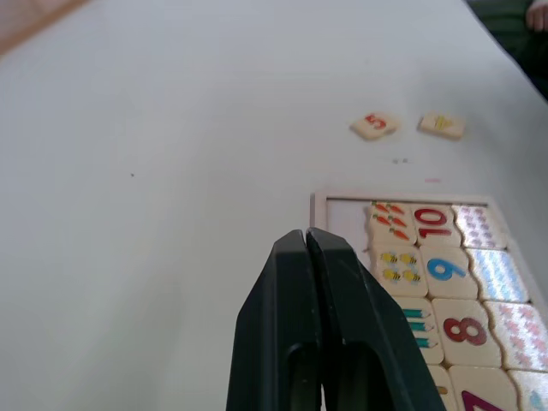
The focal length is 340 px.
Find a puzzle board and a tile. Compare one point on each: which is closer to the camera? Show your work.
Puzzle board: pixel (443, 254), depth ~ 20.8 cm
Tile: pixel (468, 342), depth ~ 17.1 cm
Compare the depths: 17.1 < 20.8
Closer to the camera: tile
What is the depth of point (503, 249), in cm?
21.1
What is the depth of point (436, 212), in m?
0.231
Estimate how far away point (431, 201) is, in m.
0.241
